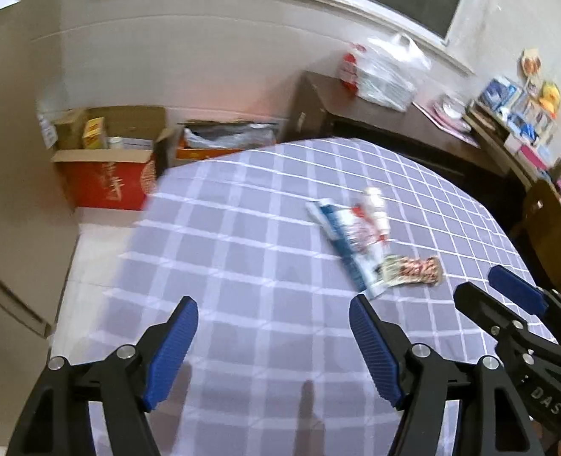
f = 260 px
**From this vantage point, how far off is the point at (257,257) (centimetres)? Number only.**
19.3

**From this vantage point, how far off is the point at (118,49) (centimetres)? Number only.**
65.4

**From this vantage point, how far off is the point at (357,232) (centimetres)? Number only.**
22.5

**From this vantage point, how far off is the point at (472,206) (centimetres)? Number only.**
34.7

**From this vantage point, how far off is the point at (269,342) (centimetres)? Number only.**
15.2

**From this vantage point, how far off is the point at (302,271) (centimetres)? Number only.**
19.4

